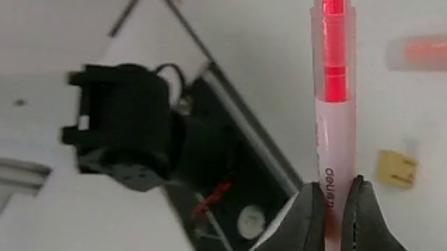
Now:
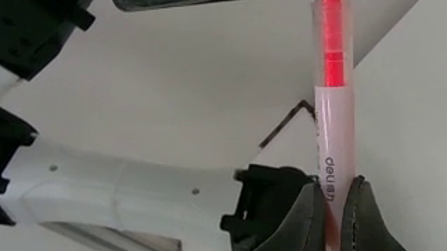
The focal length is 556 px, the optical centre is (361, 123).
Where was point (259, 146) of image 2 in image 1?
[108, 36]
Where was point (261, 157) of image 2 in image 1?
[111, 52]
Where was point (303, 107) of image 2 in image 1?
out of view
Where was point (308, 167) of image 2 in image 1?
[164, 53]
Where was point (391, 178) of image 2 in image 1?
[251, 55]
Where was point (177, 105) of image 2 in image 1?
out of view
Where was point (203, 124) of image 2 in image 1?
[32, 21]
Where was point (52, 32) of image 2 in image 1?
moved
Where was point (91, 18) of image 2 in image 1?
out of view
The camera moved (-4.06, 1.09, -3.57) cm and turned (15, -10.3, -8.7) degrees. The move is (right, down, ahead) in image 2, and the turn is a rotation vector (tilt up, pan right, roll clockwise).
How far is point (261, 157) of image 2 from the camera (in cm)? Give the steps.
Same point in image 1: (111, 52)
Lens distortion: small
Without the rotation = (111, 52) rotated by (-15, 10.3, 8.7) degrees = (226, 171)
Parallax in x = 226 - 261 = -35 px
Pixels from centre = 226 - 361 = -135 px
Depth = (focal length * move right - pixels from centre * move ahead) / parallax = (556 * (-4.06) - (-135) * (-3.57)) / (-35) = (-2257.36 - 481.95) / (-35) = -2739.31 / (-35) = 78.3 cm
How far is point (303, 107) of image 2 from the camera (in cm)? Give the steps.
Same point in image 1: out of view, so can't triangulate
Depth ≈ 78.0 cm
